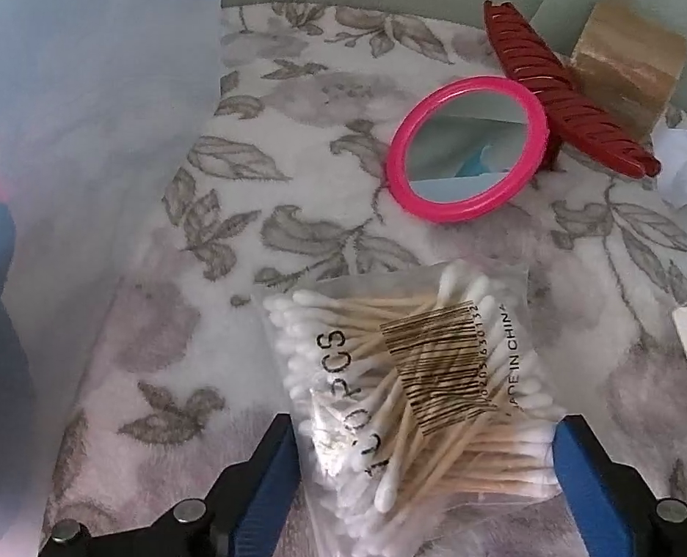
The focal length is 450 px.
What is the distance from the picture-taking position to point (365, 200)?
0.189m

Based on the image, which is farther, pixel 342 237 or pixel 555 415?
pixel 342 237

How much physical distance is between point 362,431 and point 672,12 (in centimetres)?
28.7

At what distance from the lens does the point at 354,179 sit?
0.196 m

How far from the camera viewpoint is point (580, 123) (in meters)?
0.158

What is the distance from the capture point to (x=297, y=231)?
17.7 cm

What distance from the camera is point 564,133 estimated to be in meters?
0.160

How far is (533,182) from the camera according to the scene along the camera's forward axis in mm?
204

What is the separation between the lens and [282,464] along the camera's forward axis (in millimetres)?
100

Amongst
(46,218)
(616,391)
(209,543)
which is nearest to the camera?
(209,543)

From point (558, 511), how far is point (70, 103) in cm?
19.6

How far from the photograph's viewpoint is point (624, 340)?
0.508 feet

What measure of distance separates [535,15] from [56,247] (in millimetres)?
292

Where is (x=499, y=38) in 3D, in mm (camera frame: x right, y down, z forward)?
(69, -117, 186)

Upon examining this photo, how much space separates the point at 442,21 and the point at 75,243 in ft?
0.870

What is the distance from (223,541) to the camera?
70 millimetres

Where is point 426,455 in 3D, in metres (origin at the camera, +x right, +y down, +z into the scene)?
(0.019, 0.042, 0.100)

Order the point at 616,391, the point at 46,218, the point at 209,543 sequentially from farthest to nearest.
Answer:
the point at 616,391 → the point at 46,218 → the point at 209,543

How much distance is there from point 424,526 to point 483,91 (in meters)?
0.169

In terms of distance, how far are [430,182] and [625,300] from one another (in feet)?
0.325

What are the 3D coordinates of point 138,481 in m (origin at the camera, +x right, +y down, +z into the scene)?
(-0.067, 0.061, 0.120)
